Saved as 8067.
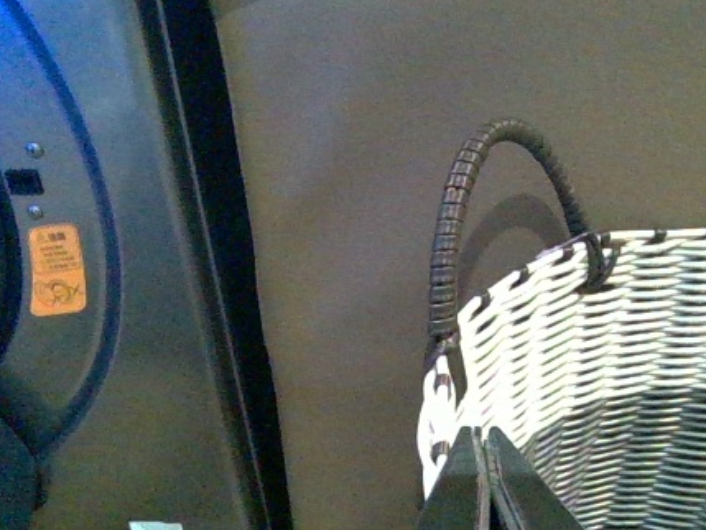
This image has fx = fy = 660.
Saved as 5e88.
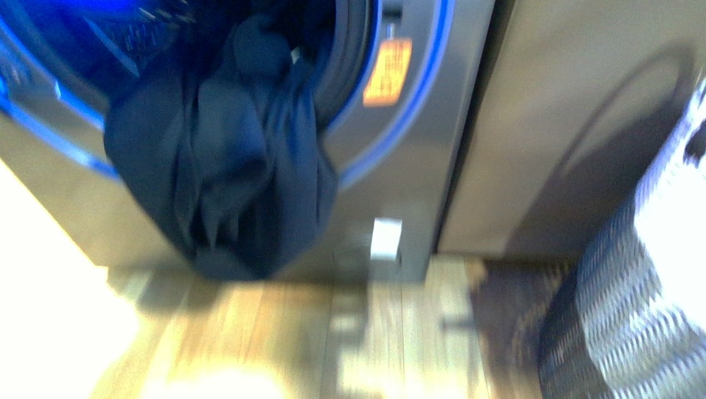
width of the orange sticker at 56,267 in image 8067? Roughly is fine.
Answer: 0.04 meters.
